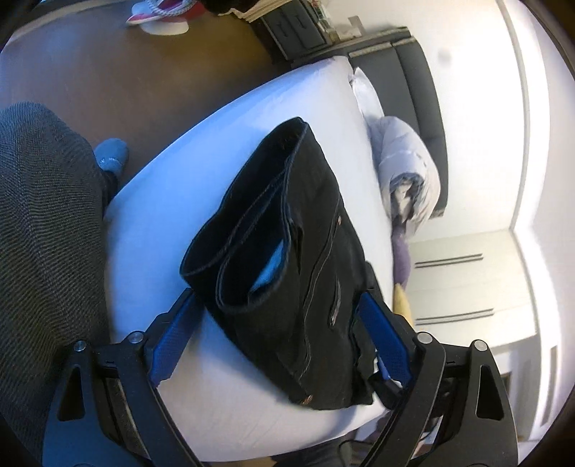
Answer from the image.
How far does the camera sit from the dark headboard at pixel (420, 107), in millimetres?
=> Seen from the camera, the dark headboard at pixel (420, 107) lies at a depth of 1426 mm.
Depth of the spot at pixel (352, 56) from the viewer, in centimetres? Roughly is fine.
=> From the lens, the spot at pixel (352, 56) is about 130 cm away.
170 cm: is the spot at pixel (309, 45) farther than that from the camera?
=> No.
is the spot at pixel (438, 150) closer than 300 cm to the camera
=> Yes.
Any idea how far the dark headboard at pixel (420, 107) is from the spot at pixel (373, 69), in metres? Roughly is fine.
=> The direct distance between the dark headboard at pixel (420, 107) and the spot at pixel (373, 69) works out to 0.52 m.
